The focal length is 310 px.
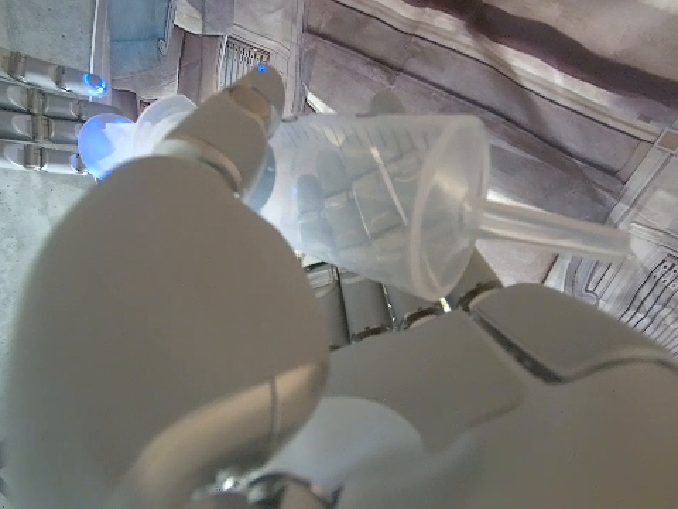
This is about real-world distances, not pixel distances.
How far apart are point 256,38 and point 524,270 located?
0.648m

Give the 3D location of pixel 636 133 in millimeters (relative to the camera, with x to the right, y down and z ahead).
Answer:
(416, -155, 435)

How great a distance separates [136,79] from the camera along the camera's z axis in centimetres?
79.6

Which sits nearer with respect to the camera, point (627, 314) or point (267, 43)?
point (627, 314)

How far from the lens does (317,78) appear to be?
54.8 centimetres

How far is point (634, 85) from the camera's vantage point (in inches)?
16.39

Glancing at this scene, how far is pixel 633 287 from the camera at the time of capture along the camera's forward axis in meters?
0.480

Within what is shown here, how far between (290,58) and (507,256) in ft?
1.705

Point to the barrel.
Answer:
(366, 198)

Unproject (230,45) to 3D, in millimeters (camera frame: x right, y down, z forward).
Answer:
(-223, -398, 668)

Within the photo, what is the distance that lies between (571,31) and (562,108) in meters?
0.085

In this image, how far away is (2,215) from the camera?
0.774 m

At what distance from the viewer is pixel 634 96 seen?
1.379ft

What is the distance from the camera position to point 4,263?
82.8 cm

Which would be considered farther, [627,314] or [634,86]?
[627,314]

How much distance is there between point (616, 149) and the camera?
0.446 m

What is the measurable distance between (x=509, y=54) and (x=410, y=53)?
0.138 metres

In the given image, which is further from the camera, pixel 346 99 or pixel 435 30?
pixel 346 99
